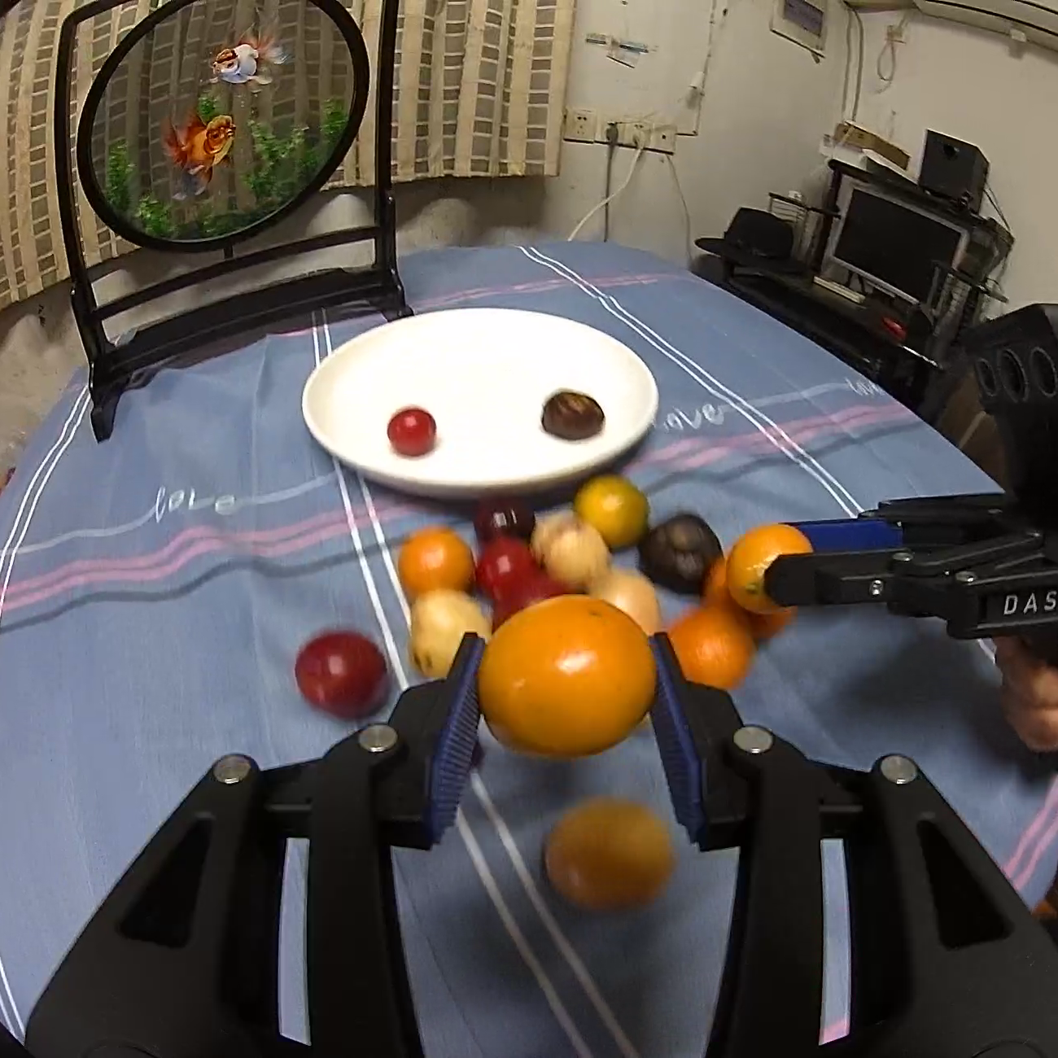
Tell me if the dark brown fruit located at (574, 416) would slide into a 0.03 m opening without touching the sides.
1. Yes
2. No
2. No
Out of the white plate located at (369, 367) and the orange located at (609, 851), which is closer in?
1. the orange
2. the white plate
1. the orange
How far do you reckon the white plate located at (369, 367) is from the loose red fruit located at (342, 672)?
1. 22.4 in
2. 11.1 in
2. 11.1 in
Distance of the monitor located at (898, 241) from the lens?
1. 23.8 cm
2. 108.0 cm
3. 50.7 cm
2. 108.0 cm
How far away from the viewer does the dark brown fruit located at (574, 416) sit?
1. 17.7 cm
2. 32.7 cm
2. 32.7 cm
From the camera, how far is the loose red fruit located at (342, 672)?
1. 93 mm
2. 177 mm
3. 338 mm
2. 177 mm
